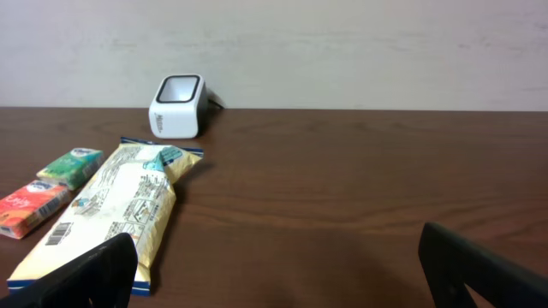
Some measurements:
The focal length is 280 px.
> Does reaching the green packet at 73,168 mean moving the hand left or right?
With the gripper as reference, the green packet at 73,168 sits to the left.
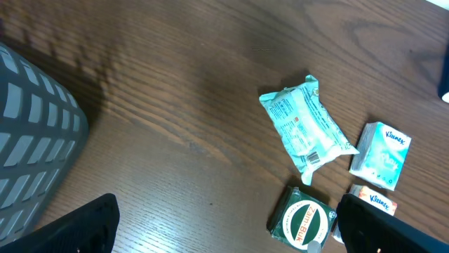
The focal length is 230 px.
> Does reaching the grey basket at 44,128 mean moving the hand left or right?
With the gripper as reference, the grey basket at 44,128 sits to the left.
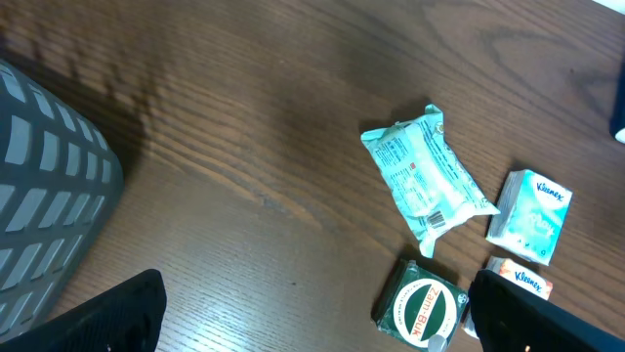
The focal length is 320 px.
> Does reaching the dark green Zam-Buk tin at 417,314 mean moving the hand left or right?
With the gripper as reference, the dark green Zam-Buk tin at 417,314 sits to the right.
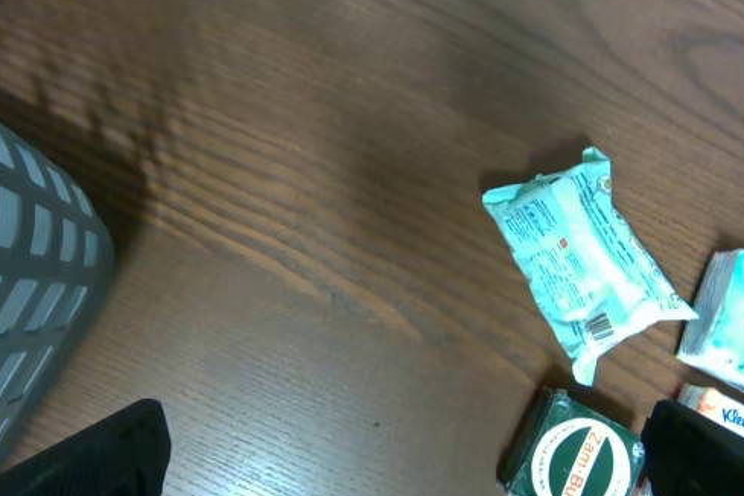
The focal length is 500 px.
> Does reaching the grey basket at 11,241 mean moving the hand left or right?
With the gripper as reference, the grey basket at 11,241 sits to the left.
